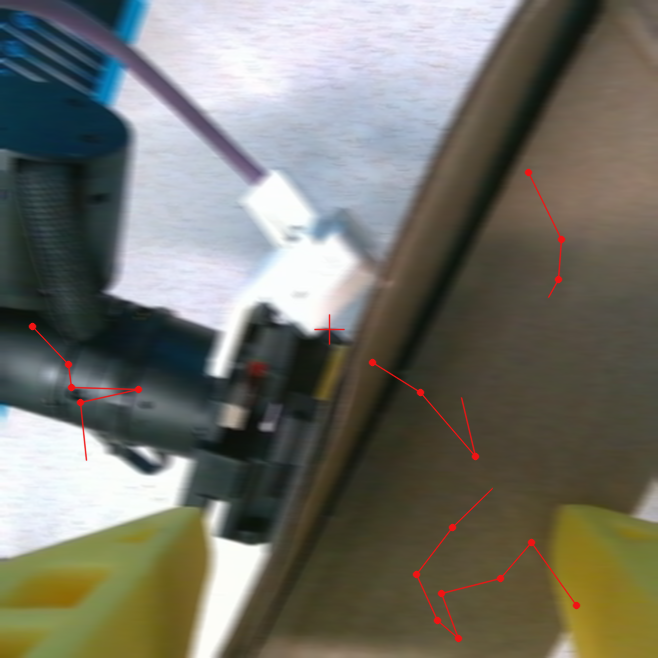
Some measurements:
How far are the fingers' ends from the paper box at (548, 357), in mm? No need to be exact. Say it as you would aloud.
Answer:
Forty-two millimetres
